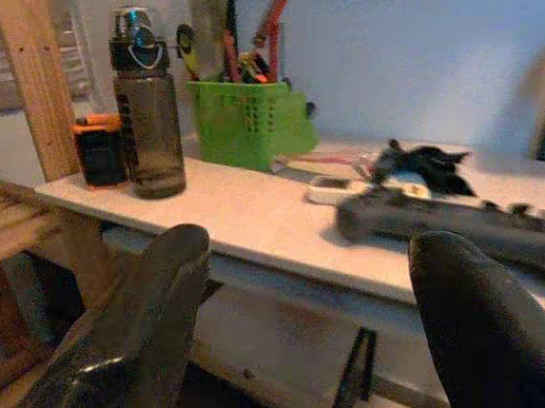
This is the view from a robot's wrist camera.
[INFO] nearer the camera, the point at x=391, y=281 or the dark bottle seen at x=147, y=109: The point at x=391, y=281
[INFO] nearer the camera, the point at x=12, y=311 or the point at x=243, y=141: The point at x=243, y=141
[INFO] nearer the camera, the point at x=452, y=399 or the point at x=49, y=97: The point at x=452, y=399
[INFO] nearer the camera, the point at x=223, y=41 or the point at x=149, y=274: The point at x=149, y=274
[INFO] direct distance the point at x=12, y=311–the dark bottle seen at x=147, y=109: 73.1 centimetres
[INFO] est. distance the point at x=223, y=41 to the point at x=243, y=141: 14.9 centimetres
